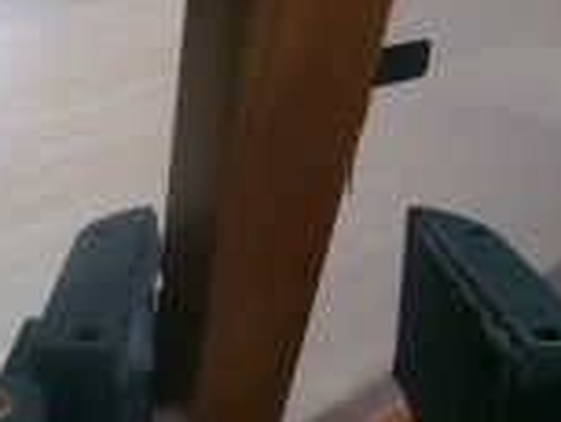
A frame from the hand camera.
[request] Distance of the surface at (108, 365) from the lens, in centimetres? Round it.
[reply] 7 cm
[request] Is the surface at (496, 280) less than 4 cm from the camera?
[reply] no
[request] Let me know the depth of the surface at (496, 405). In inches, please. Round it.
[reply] 3 in
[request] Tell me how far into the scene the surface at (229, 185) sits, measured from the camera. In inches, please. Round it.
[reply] 3 in
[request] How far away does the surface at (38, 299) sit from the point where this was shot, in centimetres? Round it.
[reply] 22 cm
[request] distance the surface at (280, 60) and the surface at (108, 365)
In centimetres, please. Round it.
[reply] 3 cm
